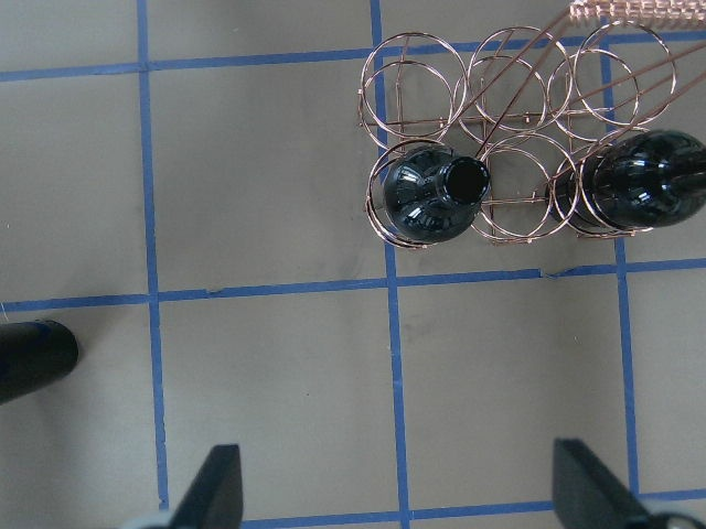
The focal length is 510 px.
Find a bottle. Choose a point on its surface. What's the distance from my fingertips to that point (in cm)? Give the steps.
Where the fingertips would meet: pixel (392, 449), depth ≈ 16.0 cm
Bottle: pixel (645, 181), depth ≈ 36.5 cm
Ahead = object depth − fingertip depth = 36.5 − 16.0 = 20.5 cm
Right of the fingertips ≈ 19.5 cm
Down from the fingertips ≈ -11.7 cm
Straight-line distance = √(ahead² + right² + down²) = √(20.5² + 19.5² + (-11.7)²) = 30.6 cm
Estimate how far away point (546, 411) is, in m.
0.53
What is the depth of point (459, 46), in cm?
53.6
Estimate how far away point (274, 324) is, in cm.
52.9
